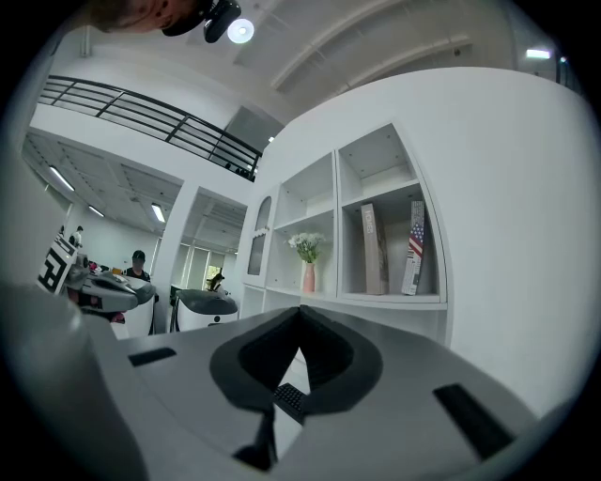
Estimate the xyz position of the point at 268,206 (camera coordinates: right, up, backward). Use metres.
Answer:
(-0.206, 0.215, -0.896)

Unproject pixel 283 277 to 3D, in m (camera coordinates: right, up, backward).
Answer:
(-0.091, -0.209, -0.758)

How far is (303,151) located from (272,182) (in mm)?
517

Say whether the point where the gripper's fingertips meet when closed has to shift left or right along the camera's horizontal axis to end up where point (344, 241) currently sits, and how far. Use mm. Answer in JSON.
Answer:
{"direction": "right", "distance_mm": 150}

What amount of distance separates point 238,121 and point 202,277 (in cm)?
672.9

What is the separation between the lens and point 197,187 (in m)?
1.58

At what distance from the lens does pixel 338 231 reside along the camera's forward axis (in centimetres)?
46.2

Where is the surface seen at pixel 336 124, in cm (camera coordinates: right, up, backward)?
(32.0, 100.0, -101.7)

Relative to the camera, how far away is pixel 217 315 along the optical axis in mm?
995

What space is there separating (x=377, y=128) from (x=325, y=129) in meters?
0.91

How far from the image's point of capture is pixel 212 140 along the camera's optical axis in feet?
6.58

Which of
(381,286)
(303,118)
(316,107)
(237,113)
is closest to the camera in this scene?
(381,286)

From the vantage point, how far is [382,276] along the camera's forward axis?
0.35m

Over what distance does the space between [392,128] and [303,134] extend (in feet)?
4.28

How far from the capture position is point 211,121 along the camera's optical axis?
213.9 cm

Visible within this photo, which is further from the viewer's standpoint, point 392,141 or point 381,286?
point 392,141

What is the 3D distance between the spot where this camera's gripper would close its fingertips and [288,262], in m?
0.70

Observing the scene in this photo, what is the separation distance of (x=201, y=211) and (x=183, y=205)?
4.366 ft

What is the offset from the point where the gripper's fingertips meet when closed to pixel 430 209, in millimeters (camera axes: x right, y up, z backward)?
(325, 125, -163)

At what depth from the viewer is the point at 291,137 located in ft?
5.42

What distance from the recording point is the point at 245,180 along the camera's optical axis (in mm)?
2094

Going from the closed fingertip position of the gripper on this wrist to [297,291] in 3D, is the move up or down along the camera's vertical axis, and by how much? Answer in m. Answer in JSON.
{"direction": "down", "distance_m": 0.166}

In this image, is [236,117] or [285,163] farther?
[236,117]

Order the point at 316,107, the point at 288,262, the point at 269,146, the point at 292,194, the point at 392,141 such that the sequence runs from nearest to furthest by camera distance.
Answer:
the point at 392,141
the point at 288,262
the point at 292,194
the point at 316,107
the point at 269,146

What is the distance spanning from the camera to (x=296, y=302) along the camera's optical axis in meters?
0.79

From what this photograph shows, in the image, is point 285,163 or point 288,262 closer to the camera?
point 288,262

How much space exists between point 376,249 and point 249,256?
30.24 inches
